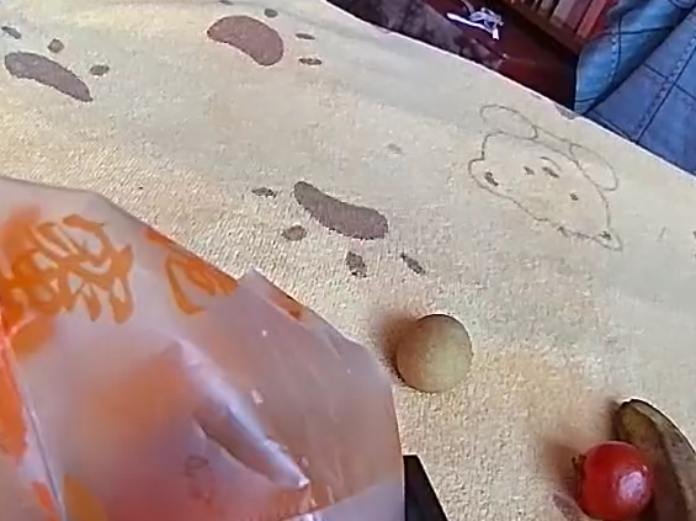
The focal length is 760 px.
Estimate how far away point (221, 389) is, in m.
0.085
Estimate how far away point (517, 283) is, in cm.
32.1
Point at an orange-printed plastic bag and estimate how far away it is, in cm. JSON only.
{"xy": [196, 450], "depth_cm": 8.3}
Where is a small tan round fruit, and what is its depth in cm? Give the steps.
Location: (435, 355)
Edge pixels: (407, 383), (464, 326)
Apparent span = √((464 - 407)² + (383 - 326)²) = 81 px
Actual span ≈ 2.8 cm
Depth = focal length × actual span / apparent span = 760 × 2.8 / 81 = 26.3 cm
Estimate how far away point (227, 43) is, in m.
0.398
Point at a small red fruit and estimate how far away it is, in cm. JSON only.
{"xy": [614, 478], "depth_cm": 23.3}
